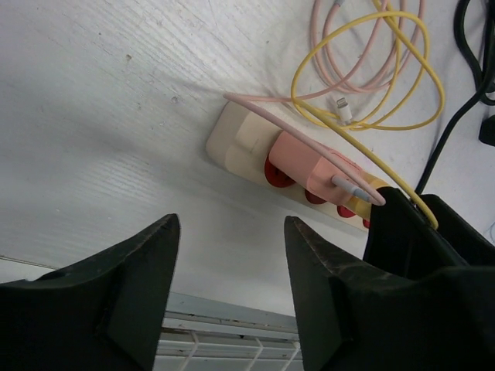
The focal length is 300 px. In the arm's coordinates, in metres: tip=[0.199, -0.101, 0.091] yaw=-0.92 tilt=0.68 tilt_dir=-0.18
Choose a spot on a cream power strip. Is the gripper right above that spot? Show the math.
Cream power strip: at (240, 143)
Spot straight below the gripper: (177, 171)
Error right in the image ~ 0.033 m
Error up in the image ~ 0.023 m
Image right, in the arm's axes = (cos(yaw), sin(yaw)) = (cos(-0.92), sin(-0.92)) = (0.606, -0.796)
Image up, in the arm's axes = (-sin(yaw), cos(yaw)) = (0.796, 0.606)
Move = error right * image right + error up * image up = 0.033 * (0.606, -0.796) + 0.023 * (0.796, 0.606) = (0.038, -0.012) m
Goal = tip + move = (0.199, -0.101) + (0.038, -0.012) = (0.237, -0.113) m
Distance to move = sqrt(0.038**2 + (-0.012)**2) = 0.040 m
Lined up (within 0.02 m)? 0.040 >= 0.02, so no
